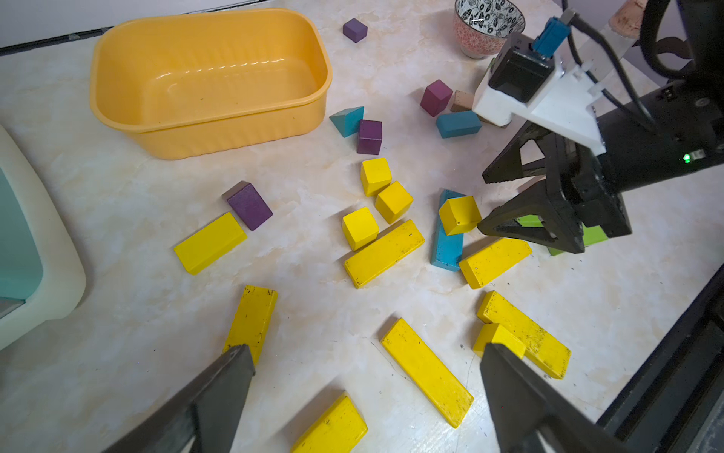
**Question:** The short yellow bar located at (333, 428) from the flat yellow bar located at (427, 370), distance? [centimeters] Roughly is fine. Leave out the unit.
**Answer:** 9

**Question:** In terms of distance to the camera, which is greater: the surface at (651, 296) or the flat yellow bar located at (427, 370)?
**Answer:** surface at (651, 296)

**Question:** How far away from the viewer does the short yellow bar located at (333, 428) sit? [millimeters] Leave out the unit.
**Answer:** 197

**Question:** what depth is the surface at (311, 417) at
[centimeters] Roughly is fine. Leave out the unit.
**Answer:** 22

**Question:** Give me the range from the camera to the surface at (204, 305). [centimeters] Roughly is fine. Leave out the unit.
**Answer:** 25

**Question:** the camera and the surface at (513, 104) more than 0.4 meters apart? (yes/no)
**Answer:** no

